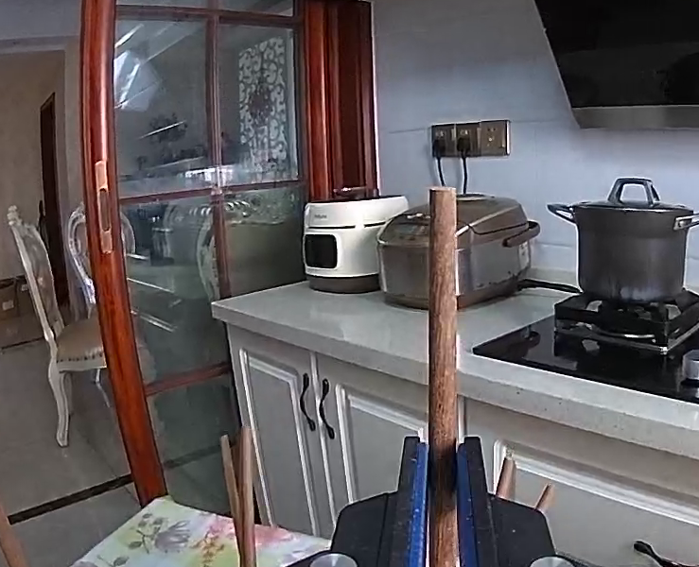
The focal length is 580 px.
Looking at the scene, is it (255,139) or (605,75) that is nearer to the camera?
(605,75)

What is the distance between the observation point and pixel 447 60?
1.499m

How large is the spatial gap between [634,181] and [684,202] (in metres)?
0.288

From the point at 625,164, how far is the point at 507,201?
0.919ft

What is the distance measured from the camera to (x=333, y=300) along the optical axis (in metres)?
1.375

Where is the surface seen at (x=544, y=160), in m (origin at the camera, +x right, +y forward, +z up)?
(0.459, 1.326, 0.301)

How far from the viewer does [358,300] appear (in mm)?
1349

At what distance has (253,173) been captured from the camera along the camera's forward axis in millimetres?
1688

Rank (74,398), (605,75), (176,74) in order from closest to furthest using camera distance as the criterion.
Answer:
(605,75) < (176,74) < (74,398)

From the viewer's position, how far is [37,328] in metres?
4.695

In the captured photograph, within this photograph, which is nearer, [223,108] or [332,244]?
[332,244]

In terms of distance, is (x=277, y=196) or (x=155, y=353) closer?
(x=155, y=353)

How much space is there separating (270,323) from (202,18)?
0.903 m

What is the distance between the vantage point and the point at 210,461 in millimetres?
1699

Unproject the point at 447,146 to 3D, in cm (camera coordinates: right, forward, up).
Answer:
(26.1, 154.7, 37.6)

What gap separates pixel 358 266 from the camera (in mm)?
1380

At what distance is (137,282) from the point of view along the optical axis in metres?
1.485

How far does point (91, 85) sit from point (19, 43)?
389.2cm

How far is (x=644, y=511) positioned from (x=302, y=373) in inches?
29.62

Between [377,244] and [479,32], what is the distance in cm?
62.1

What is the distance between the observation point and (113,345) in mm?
1409

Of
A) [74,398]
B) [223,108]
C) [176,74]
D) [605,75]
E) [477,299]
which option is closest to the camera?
[605,75]

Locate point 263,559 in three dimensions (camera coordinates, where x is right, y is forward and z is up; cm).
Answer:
(-10.0, 57.2, -29.2)
